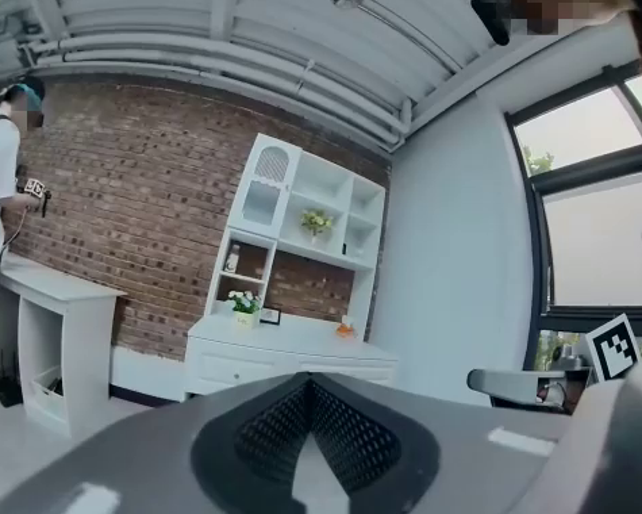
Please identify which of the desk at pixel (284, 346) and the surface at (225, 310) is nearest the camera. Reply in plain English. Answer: The desk at pixel (284, 346).
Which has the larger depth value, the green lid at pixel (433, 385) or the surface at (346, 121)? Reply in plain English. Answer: I can't see the green lid here.
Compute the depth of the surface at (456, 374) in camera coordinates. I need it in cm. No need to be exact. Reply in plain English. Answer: The depth is 97 cm.
